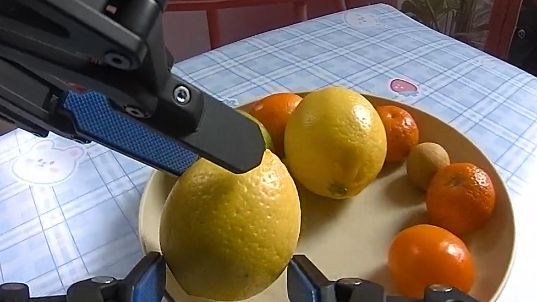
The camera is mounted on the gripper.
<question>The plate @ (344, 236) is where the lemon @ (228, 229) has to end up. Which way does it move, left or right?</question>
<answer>right</answer>
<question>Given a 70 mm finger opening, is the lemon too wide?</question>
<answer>No</answer>
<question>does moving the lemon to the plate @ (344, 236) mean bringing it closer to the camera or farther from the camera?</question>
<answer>farther</answer>
